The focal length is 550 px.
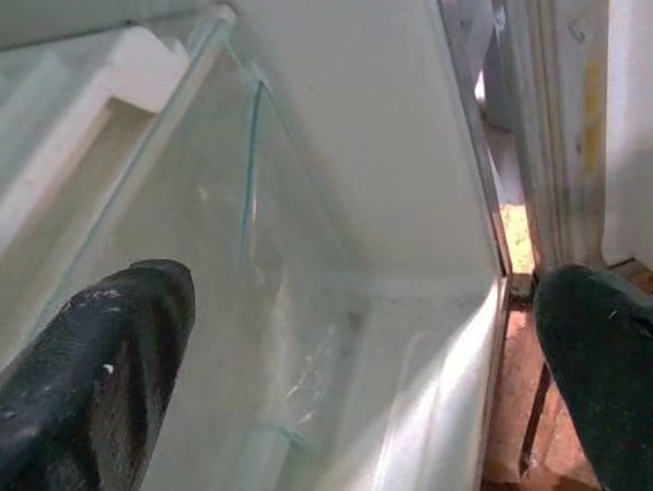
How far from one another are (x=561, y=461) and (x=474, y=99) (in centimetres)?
21.7

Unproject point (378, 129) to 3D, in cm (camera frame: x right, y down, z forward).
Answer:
(2.3, -5.2, 25.1)

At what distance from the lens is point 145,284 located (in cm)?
8.0

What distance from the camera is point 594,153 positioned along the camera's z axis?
23.7 cm

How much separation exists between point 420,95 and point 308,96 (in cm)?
4.9

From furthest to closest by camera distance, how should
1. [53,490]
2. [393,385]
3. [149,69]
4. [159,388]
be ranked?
[393,385] > [149,69] > [159,388] > [53,490]

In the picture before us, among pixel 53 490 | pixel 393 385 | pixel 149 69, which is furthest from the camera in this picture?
pixel 393 385

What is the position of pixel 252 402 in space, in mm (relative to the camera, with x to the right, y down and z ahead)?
(-36, 76, 265)

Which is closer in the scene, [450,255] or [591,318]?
[591,318]

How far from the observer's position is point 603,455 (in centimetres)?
8.0

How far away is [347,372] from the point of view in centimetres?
32.4

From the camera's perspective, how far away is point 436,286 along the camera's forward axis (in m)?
0.336

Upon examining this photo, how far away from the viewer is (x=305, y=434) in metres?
0.301

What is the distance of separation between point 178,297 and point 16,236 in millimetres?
75

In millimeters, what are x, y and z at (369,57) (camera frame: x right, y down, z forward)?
(17, -74, 219)

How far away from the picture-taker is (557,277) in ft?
0.322

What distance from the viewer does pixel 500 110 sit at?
233 mm

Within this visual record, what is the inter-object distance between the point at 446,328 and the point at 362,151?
0.400 feet

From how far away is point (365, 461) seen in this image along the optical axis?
29.1 cm

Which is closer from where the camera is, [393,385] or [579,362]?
[579,362]

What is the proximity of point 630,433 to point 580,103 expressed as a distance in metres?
0.174

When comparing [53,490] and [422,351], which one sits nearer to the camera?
[53,490]

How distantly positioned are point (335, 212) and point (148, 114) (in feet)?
0.485
